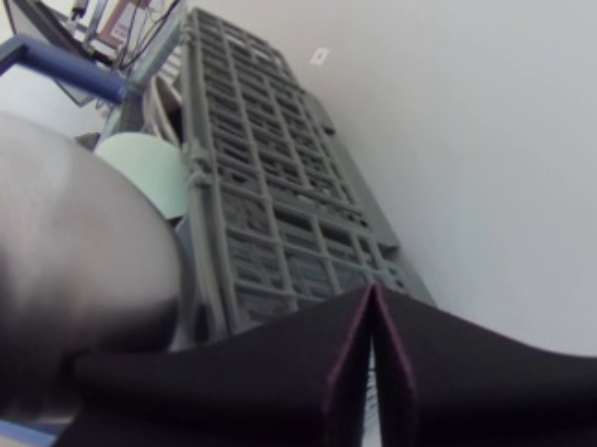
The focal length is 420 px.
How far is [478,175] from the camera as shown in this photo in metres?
0.180

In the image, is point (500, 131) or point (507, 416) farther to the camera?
point (500, 131)

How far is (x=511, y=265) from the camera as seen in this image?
6.16 inches

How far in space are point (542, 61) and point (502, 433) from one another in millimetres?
184

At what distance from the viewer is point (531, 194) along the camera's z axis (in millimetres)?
157

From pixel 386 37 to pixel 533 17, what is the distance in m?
0.106

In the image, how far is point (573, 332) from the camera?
128mm

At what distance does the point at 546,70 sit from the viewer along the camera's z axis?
163 millimetres

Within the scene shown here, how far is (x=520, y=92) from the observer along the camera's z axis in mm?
172

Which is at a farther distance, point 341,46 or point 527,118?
point 341,46

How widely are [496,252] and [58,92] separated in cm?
283.1

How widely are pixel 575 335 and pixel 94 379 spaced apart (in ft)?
0.500

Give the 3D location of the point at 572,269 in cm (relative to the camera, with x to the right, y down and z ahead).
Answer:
(10.3, 2.0, 13.6)

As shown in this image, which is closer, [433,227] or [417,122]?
[433,227]

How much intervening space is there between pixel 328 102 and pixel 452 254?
5.95 inches

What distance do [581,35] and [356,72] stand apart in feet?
0.501

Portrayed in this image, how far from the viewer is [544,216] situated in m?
0.150

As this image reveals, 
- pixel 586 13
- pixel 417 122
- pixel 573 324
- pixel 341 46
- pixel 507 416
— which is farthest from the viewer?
pixel 341 46

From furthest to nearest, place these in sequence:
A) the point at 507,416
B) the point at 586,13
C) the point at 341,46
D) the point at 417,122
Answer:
the point at 341,46, the point at 417,122, the point at 586,13, the point at 507,416

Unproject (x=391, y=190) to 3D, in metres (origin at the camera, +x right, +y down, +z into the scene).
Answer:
(0.049, -0.017, 0.218)

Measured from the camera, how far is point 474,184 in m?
0.180

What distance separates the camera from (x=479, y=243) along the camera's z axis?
6.71 inches

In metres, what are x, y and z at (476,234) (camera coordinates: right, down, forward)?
(0.078, 0.006, 0.173)
